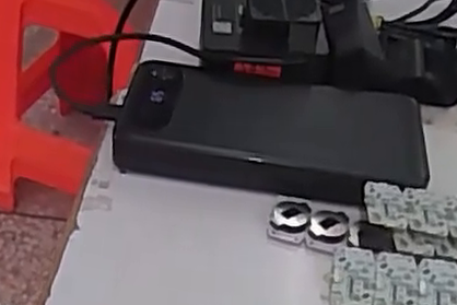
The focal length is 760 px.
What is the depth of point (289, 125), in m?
0.38
